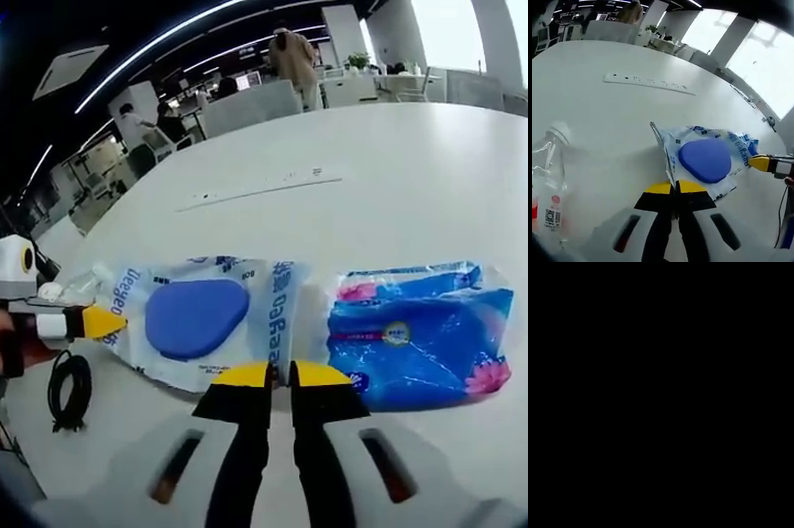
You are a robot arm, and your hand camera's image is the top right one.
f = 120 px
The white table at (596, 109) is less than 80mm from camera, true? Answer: no
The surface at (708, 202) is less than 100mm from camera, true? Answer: yes
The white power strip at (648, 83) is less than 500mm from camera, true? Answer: yes
